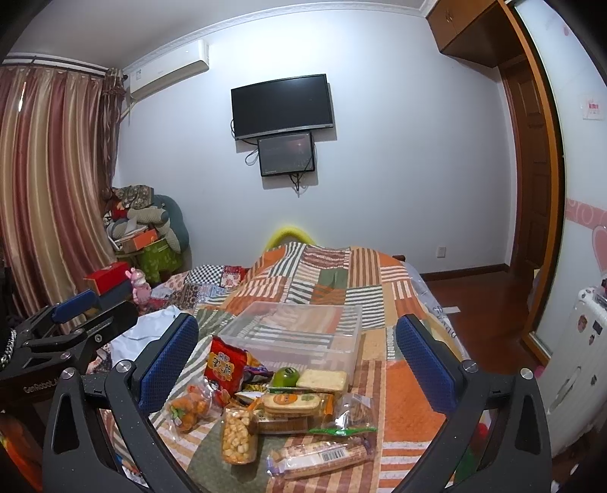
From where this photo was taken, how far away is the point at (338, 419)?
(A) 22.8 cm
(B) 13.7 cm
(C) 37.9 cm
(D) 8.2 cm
(A)
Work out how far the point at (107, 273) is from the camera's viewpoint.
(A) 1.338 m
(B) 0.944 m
(B)
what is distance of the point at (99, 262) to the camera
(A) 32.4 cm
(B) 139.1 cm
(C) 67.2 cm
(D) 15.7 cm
(B)
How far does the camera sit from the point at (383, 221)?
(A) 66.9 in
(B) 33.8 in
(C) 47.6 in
(A)
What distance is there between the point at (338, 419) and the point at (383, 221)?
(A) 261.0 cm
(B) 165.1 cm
(B)
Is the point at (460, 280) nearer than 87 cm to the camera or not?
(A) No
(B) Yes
(A)
